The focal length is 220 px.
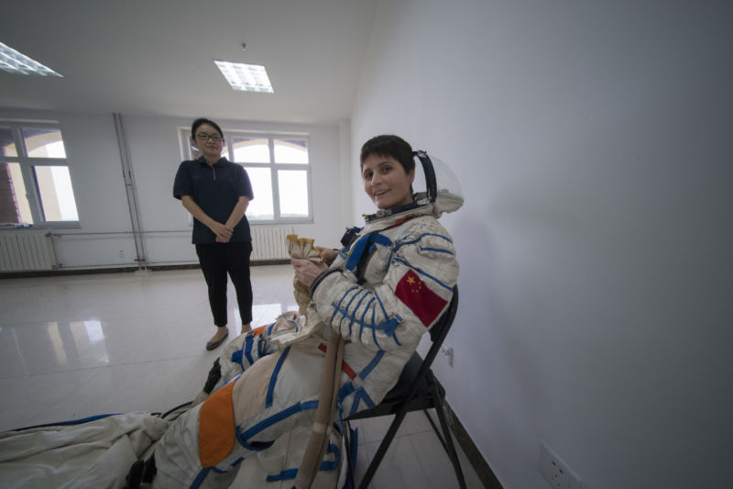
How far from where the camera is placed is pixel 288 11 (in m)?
1.98

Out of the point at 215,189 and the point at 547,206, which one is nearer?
the point at 547,206

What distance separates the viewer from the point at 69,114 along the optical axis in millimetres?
3820

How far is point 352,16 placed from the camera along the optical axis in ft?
6.81

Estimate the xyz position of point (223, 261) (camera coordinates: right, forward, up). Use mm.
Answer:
(-1105, 1693, -127)

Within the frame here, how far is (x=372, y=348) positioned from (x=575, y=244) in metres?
0.59

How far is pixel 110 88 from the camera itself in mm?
3105

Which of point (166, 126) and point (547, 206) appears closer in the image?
point (547, 206)

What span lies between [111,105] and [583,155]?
589cm

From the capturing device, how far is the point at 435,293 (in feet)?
1.81

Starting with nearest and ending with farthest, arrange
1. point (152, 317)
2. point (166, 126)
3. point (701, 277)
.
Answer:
point (701, 277), point (152, 317), point (166, 126)

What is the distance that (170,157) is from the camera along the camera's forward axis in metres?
4.04

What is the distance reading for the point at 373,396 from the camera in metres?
0.63

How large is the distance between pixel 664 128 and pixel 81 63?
16.3ft

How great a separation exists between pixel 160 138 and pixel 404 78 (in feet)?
15.7

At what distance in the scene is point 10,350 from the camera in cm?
178

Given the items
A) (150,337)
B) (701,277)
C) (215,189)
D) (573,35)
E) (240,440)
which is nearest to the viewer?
(701,277)

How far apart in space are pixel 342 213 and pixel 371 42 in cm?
275

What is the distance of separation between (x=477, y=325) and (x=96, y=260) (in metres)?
6.38

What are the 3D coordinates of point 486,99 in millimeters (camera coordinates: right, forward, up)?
(419, 770, 507)

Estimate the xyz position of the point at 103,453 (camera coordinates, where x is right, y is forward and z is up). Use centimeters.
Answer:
(-93, 77, -74)

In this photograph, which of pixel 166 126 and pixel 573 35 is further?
pixel 166 126

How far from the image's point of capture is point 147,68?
269cm
